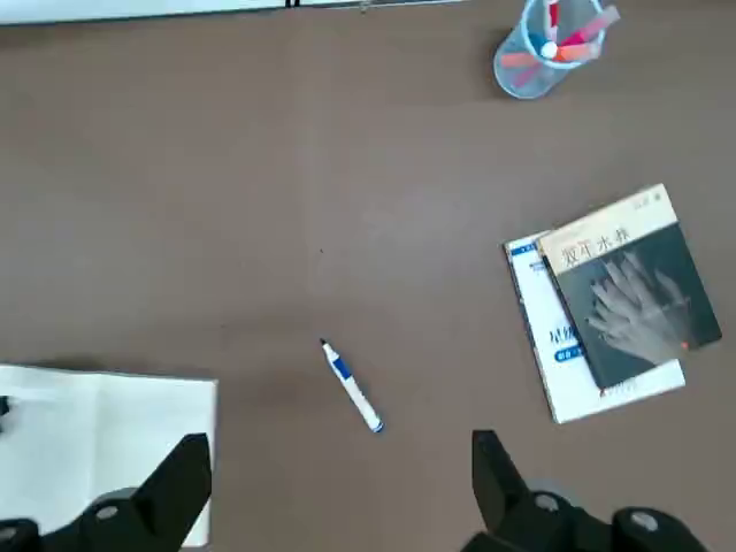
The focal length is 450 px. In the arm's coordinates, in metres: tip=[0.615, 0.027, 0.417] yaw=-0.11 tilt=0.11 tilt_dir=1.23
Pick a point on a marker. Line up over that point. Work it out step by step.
Marker: pixel (338, 367)
Spot straight below the gripper: (356, 317)
Gap right in the picture ≈ -0.021 m
Gap up in the picture ≈ -0.061 m
Picture right, in the arm's axes = (cos(yaw), sin(yaw)) = (cos(-0.11), sin(-0.11)) = (0.994, -0.110)
Picture up, in the arm's axes = (-sin(yaw), cos(yaw)) = (0.110, 0.994)
Move = gap right × picture right + gap up × picture up = -0.021 × (0.994, -0.110) + (-0.061) × (0.110, 0.994) = (-0.028, -0.058) m
Goal = tip + move = (0.615, 0.027) + (-0.028, -0.058) = (0.587, -0.031) m
Distance to move = √((-0.028)² + (-0.058)²) = 0.064 m
Lined up to begin with (within 0.02 m)? 0.064 ≥ 0.02, so no
